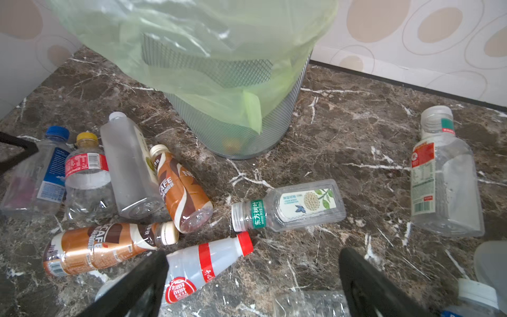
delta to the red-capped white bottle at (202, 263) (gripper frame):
6.6 cm left, 14.2 cm down, 9.3 cm forward
